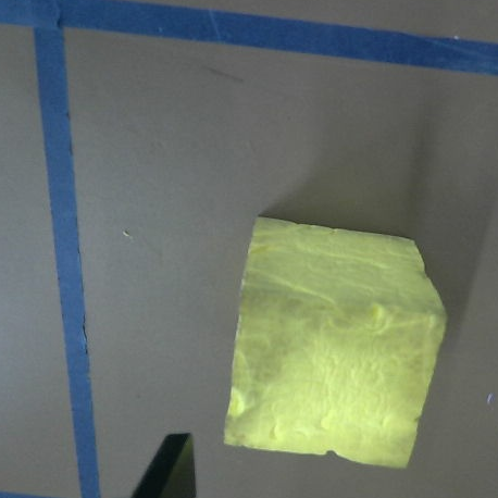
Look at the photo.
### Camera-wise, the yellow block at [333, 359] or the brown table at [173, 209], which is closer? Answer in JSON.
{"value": "yellow block"}

